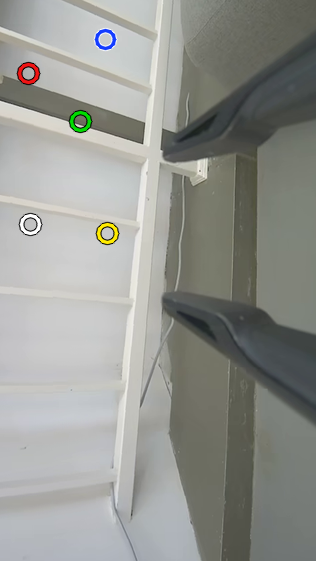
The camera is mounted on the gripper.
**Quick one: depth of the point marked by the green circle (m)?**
~0.94 m

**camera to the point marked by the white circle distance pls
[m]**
~0.93 m

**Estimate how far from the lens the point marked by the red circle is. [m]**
~0.89 m

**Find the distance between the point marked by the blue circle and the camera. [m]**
~0.97 m

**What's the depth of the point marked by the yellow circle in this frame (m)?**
~1.03 m

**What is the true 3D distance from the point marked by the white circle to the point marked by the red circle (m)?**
~0.45 m

